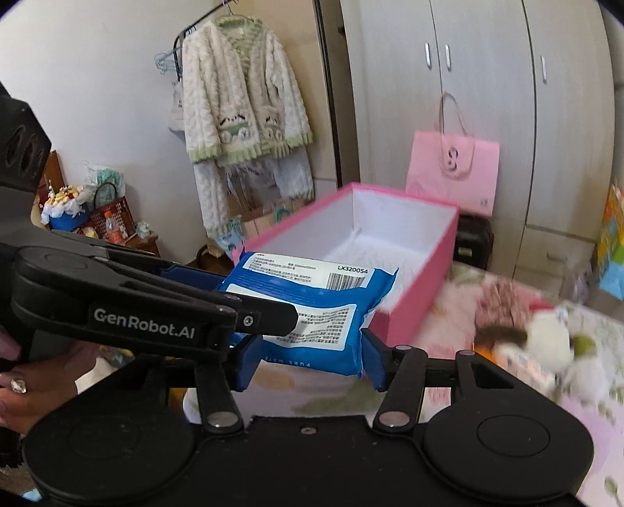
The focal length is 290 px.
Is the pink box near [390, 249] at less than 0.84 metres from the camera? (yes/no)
Yes.
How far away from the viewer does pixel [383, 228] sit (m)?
0.513
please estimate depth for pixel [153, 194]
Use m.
1.411
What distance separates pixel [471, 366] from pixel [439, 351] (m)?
0.268
